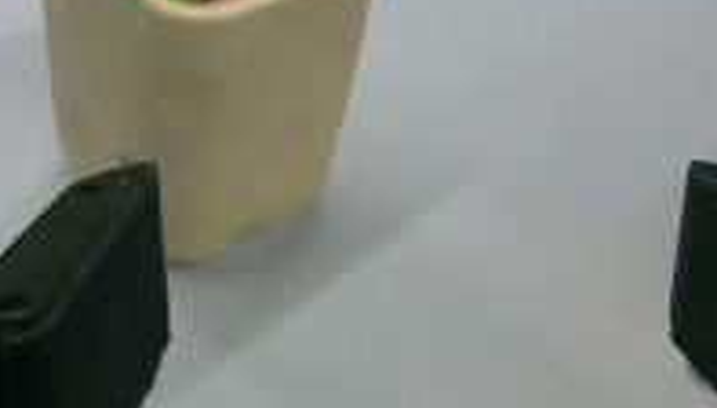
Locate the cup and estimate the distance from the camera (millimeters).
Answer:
[205, 56], 206 millimeters

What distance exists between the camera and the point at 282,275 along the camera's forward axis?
11.37 inches

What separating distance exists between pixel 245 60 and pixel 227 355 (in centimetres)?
10.2

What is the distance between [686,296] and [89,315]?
7.0 centimetres

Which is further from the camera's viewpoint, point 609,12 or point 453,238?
point 609,12

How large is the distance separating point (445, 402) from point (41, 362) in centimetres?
21.4

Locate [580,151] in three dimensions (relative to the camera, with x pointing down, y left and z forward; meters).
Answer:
(-0.025, -0.104, 0.369)

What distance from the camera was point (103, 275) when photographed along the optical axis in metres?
0.079

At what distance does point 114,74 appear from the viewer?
22.5cm

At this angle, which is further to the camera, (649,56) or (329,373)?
(649,56)

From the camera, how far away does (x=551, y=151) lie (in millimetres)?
365

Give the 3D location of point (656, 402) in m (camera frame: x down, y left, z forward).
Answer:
(0.070, -0.105, 0.282)

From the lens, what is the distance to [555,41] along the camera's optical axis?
0.427 meters

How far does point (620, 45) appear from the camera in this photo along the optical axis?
1.435 ft

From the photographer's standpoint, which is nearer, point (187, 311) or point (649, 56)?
point (187, 311)

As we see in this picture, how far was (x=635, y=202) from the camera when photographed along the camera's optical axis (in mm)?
351

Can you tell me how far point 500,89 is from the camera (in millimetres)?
389

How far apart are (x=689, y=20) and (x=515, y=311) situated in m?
0.269
